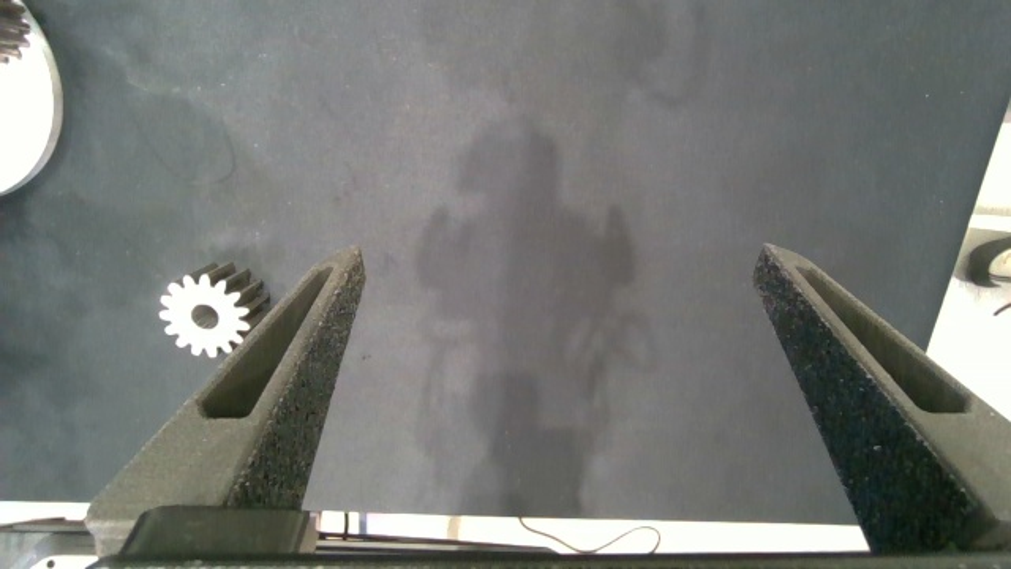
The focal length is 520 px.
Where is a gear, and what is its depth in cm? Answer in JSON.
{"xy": [215, 299], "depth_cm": 28.9}
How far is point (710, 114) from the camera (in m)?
0.300
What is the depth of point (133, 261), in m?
0.312
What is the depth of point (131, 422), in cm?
34.2
